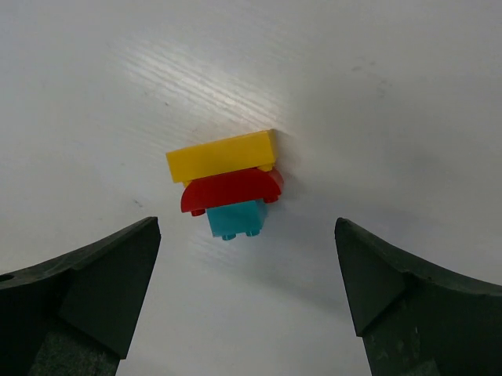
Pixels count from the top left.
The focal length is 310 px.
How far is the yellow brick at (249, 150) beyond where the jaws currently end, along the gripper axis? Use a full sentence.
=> The along-axis distance from the fingertips to the yellow brick at (249, 150) works out to 5.1 cm.
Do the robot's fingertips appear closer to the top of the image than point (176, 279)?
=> Yes.
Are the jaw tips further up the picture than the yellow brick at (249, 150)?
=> No.
